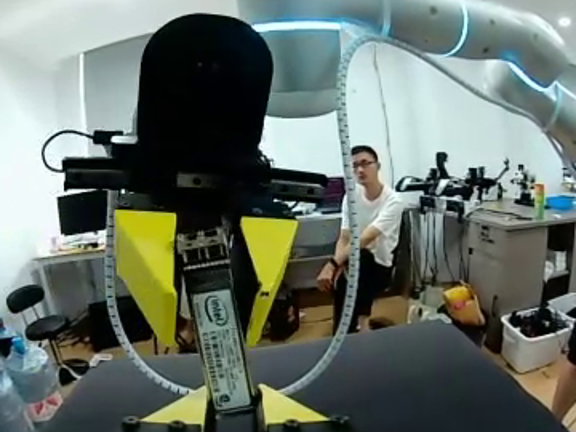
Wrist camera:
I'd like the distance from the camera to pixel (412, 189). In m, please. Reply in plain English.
I'd estimate 2.31 meters.
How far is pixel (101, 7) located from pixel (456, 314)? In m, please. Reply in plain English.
Around 3.07 meters, point to point.
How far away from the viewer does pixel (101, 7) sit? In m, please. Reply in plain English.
Depth: 1.93 meters.
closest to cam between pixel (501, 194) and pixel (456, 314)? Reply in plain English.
Pixel (456, 314) is closest.
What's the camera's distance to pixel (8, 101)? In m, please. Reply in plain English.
1.86 meters or so.
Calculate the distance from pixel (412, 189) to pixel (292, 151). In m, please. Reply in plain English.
Around 1.08 meters.
